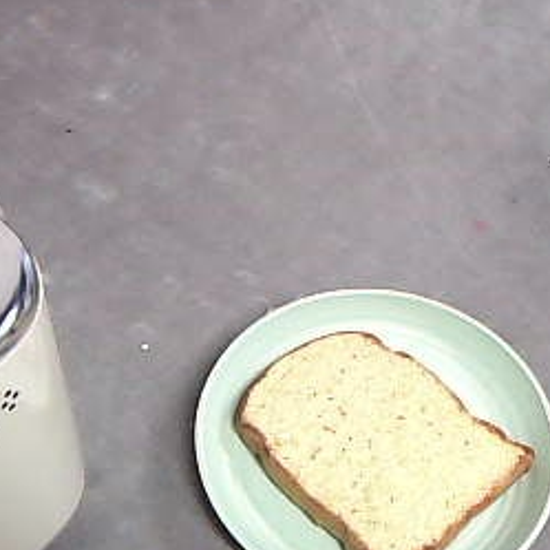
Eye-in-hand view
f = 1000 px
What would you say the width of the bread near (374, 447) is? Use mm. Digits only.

141

